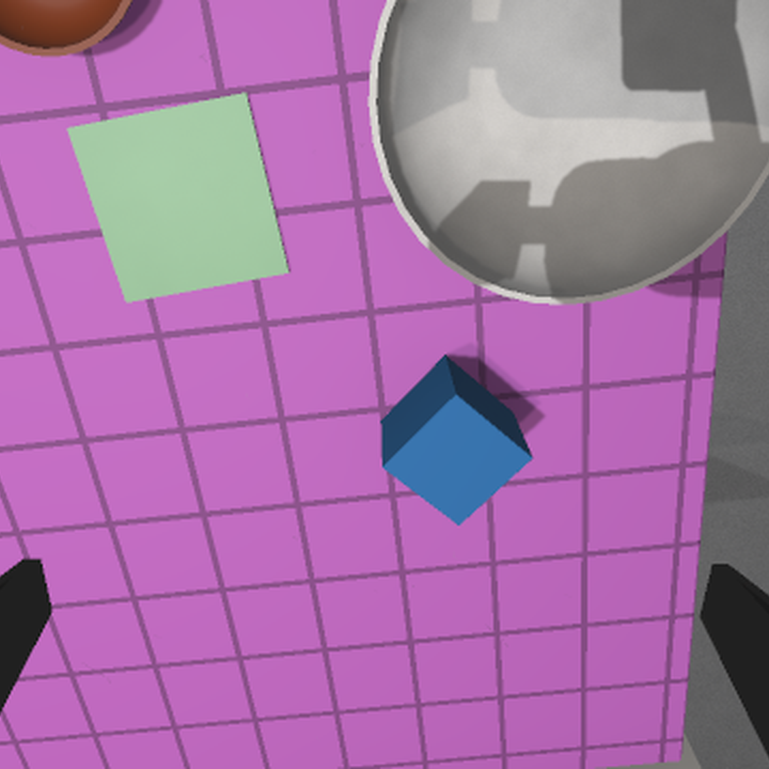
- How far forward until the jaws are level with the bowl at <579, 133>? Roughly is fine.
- about 27 centimetres
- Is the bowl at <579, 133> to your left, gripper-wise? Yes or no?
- no
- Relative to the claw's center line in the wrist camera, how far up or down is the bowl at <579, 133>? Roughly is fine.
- up 4 centimetres
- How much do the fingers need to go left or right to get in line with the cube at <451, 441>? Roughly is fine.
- right 3 centimetres
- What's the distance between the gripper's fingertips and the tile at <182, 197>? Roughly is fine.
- about 28 centimetres
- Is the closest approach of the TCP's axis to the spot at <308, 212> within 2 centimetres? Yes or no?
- no
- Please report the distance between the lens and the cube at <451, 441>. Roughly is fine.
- about 33 centimetres
